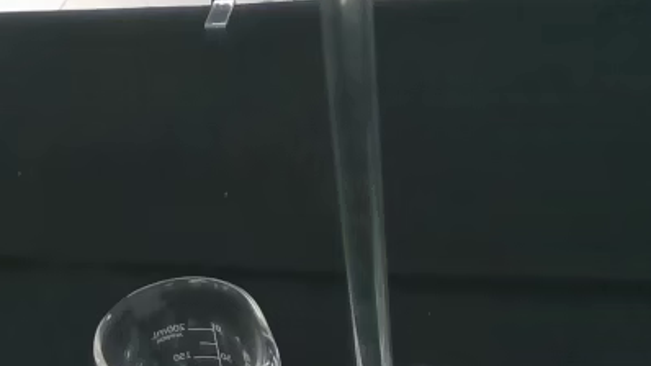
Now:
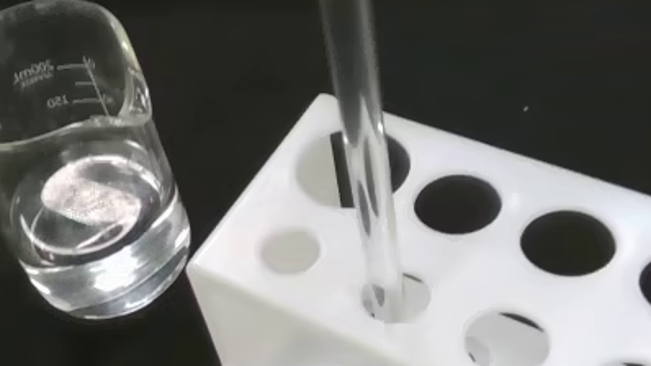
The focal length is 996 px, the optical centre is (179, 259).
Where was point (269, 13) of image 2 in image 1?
[337, 292]
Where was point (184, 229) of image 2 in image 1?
out of view
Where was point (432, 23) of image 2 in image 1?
[478, 311]
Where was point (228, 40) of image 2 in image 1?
[303, 311]
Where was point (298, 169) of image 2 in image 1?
out of view
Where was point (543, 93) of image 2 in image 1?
out of view
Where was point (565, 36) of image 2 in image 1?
[591, 331]
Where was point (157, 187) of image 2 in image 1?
out of view
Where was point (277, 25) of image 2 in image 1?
[345, 302]
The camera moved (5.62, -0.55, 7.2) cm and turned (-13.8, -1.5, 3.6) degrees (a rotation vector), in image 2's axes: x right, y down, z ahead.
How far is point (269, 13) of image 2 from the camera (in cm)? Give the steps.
In image 1: (337, 292)
Lens distortion: small
Corrected for the turn = (337, 292) rotated by (13.8, 1.5, -3.6) degrees = (362, 38)
Disparity in x = 362 − 269 = 93 px
Pixels from centre = 362 − 179 = 183 px
Depth = (focal length × move right − pixels from centre × move ahead) ÷ disparity = (996 × 5.62 − 183 × 7.2) ÷ 93 = (5597.52 − 1317.6) ÷ 93 = 4279.92 ÷ 93 = 46.0 cm
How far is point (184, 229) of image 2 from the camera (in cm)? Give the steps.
In image 1: out of view, so can't triangulate
Depth ≈ 37.5 cm
